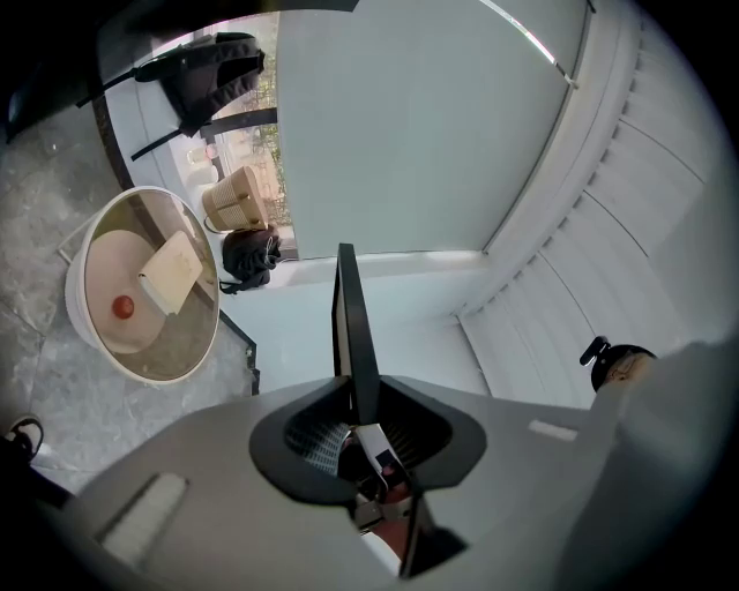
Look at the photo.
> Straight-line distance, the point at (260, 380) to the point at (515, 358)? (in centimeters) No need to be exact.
Approximately 287 centimeters.
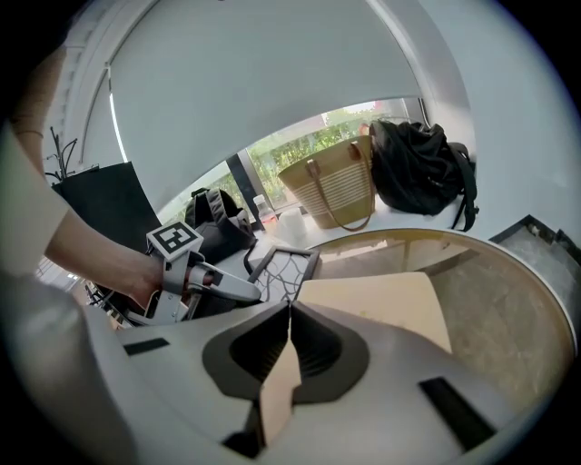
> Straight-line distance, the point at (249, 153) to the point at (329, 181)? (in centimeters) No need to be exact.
Approximately 60 centimeters.
